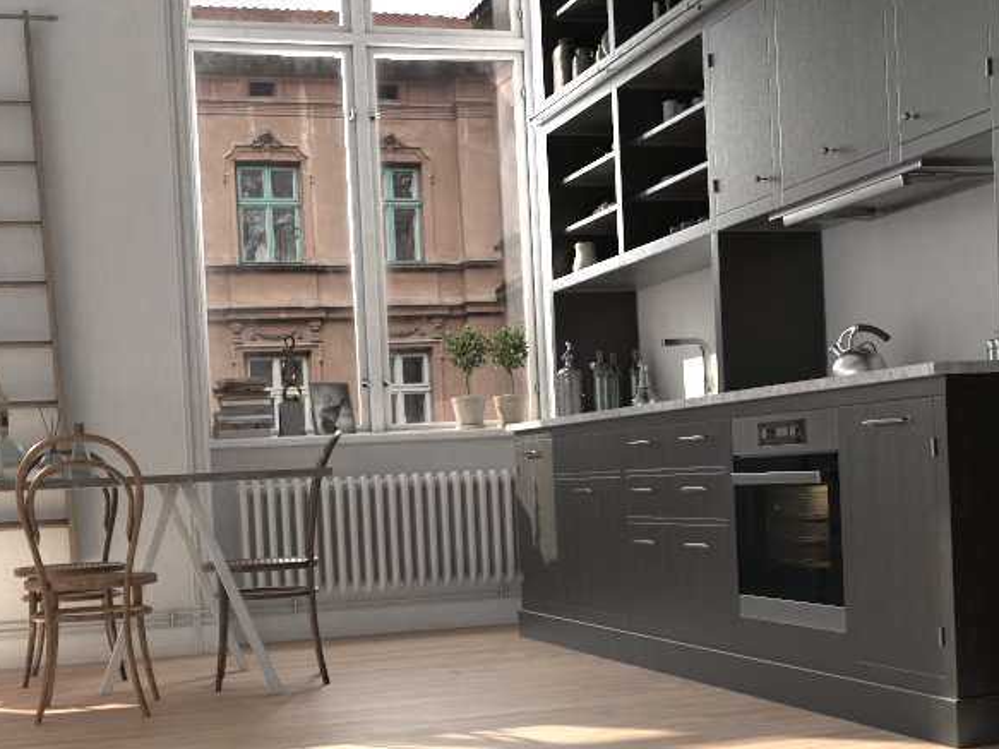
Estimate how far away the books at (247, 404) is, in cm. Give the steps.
Opposite edges: (218, 403), (271, 403)
Actual size ≈ 24.9 cm
Apparent size = 271 − 218 = 53 px
Focal length ≈ 1520 px
Distance from the camera = focal length × actual size ÷ apparent size = 1520 × 24.9 ÷ 53 = 714.1 cm
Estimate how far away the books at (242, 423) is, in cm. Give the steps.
Opposite edges: (214, 423), (272, 422)
Actual size ≈ 27.3 cm
Apparent size = √((272 − 214)² + (423 − 422)²) = 58 px
Distance from the camera = focal length × actual size ÷ apparent size = 1520 × 27.3 ÷ 58 = 715.4 cm
